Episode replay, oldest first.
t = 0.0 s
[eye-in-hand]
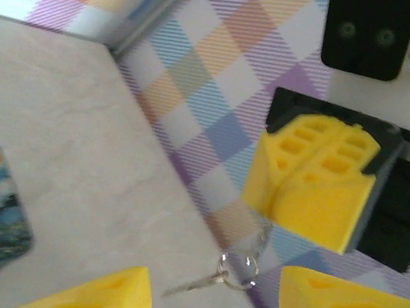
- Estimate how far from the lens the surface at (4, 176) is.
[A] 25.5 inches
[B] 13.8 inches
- [B]
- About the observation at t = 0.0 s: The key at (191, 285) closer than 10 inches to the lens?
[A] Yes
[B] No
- [B]
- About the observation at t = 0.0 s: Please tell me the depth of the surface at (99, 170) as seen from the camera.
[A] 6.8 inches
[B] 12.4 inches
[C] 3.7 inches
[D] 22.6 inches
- [D]
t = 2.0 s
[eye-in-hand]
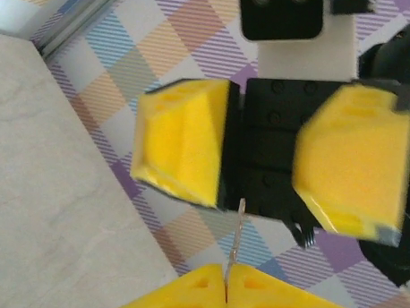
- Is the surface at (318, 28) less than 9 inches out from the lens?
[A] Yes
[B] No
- [A]
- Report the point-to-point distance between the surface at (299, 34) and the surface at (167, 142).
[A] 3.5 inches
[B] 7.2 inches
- [A]
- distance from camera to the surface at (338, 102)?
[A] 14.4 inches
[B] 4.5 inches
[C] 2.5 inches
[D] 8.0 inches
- [B]
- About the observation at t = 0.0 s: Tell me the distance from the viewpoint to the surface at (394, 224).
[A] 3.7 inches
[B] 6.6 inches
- [B]
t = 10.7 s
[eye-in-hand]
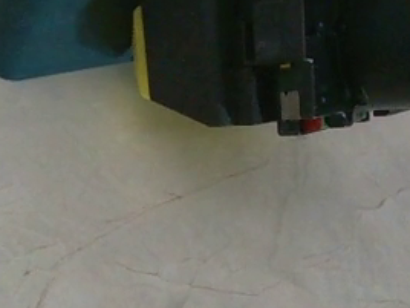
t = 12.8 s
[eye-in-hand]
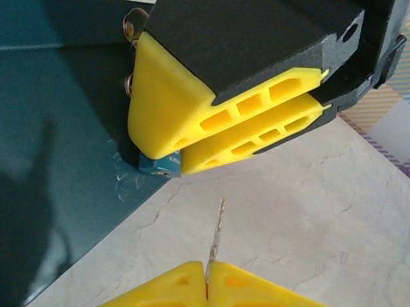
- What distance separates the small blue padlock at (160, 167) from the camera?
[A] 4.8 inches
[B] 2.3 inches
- [A]
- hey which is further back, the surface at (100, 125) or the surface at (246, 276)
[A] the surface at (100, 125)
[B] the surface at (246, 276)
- [A]
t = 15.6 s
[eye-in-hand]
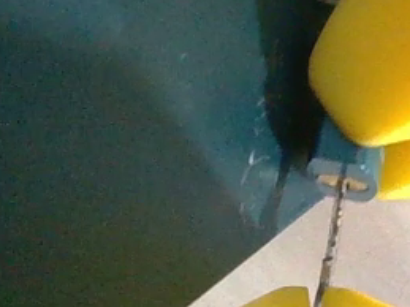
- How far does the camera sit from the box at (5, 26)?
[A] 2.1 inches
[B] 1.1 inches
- [A]
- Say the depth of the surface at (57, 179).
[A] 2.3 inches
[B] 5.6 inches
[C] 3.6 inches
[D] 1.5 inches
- [A]
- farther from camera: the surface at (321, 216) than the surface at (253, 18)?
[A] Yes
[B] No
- [A]
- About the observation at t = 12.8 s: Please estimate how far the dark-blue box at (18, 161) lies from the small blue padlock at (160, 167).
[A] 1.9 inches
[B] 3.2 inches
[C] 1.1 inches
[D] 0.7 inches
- [A]
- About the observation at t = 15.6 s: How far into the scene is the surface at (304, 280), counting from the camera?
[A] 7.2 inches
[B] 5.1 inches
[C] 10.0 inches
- [C]
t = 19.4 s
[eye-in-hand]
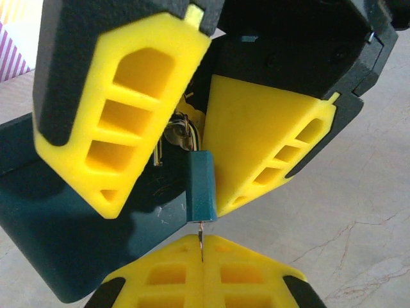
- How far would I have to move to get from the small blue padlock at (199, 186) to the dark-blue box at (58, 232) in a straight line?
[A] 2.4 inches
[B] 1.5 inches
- [A]
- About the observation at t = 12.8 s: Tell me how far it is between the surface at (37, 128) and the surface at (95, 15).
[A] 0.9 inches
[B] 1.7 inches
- [B]
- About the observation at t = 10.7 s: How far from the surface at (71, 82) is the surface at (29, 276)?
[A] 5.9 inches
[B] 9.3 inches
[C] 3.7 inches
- [C]
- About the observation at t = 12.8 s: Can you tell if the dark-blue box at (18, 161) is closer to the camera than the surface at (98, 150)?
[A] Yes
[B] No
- [A]
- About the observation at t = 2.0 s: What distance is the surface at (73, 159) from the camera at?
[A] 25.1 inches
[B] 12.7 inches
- [A]
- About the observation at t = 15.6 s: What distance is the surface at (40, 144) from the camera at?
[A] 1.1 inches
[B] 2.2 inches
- [B]
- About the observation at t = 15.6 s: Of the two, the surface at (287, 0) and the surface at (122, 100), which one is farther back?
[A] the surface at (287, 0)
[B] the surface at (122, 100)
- [A]
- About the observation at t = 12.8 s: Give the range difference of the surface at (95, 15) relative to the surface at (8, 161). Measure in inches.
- 1.1 inches
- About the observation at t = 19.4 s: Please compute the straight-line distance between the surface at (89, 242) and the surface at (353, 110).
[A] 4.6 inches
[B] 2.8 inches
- [A]
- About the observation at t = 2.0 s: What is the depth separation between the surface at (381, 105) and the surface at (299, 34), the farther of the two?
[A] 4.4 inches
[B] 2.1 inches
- [B]
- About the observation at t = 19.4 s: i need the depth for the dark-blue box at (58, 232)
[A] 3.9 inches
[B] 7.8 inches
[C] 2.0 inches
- [A]
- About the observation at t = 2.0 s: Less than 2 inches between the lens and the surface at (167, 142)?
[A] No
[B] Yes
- [A]
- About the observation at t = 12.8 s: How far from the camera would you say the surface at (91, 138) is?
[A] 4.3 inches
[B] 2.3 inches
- [A]
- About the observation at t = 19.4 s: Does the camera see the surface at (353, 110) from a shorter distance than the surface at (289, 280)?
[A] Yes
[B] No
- [B]
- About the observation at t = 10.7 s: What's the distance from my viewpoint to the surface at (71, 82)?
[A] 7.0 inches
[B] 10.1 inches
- [B]
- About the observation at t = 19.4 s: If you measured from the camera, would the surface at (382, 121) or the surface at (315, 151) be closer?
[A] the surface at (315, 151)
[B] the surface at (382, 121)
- [A]
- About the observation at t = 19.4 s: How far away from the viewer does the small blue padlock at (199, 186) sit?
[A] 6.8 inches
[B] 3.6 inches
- [B]
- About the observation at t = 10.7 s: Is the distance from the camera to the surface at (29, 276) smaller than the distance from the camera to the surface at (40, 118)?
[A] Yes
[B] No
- [A]
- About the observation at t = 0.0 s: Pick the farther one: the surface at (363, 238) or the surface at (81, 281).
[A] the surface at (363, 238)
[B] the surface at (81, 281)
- [B]
